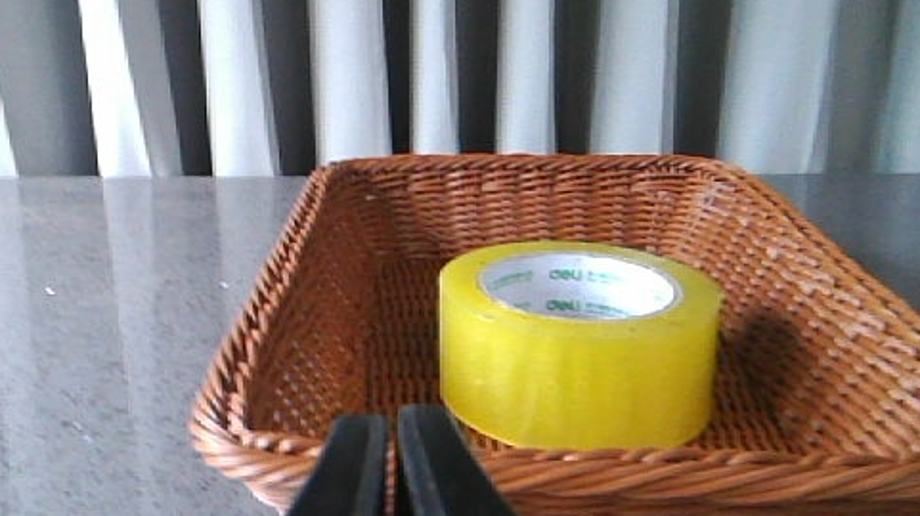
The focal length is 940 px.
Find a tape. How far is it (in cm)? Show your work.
Pixel: (576, 344)
Endpoints: (441, 339), (716, 352)
Apparent span = sqrt((716 - 441)**2 + (352 - 339)**2) = 275 px
Actual span ~ 10.3 cm
Depth = focal length * actual span / apparent span = 940 * 10.3 / 275 = 35.2 cm
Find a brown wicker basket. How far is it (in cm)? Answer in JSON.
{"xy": [861, 434], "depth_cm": 32.7}
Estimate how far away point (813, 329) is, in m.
0.380
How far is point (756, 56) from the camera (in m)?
0.746
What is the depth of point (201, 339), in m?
0.479
